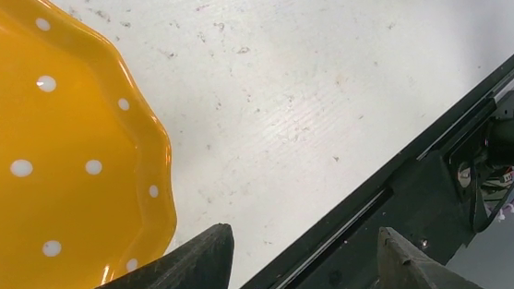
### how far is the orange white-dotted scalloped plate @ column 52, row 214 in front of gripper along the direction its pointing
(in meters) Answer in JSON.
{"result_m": 0.028}

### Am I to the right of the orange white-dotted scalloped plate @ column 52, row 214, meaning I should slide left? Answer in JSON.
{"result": true}

